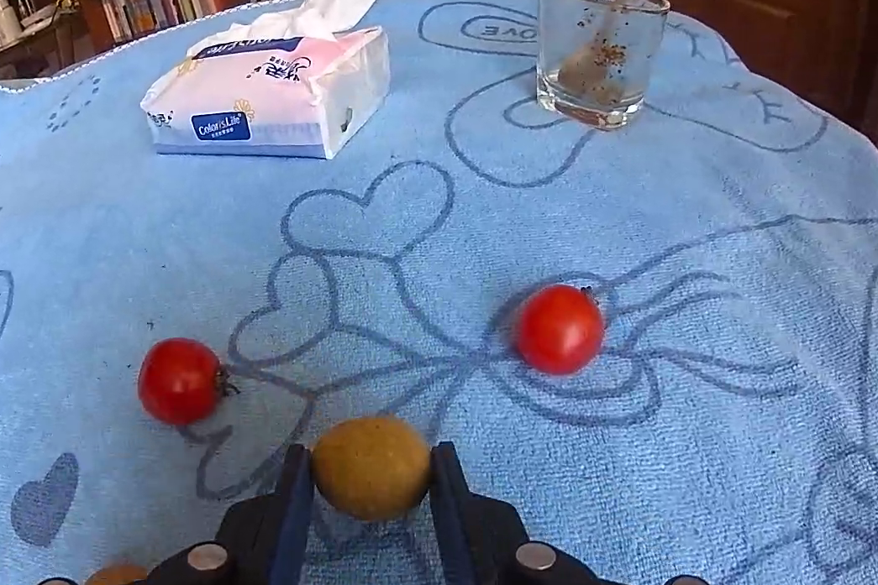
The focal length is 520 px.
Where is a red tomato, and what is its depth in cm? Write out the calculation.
Pixel: (559, 331)
Edges: (559, 284), (559, 373)
Size in the image = 373 - 284 = 89 px
Physical size ≈ 2.7 cm
Distance from the camera = focal length * physical size / size in the image = 520 * 2.7 / 89 = 15.8 cm
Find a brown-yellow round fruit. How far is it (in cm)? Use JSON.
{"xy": [373, 464], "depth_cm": 11.1}
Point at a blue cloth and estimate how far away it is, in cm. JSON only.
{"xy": [807, 419], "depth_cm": 12.3}
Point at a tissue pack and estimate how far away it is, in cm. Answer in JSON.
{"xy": [256, 96], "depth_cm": 23.7}
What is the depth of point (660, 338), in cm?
15.6
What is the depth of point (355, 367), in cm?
17.0
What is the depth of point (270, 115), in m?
0.241
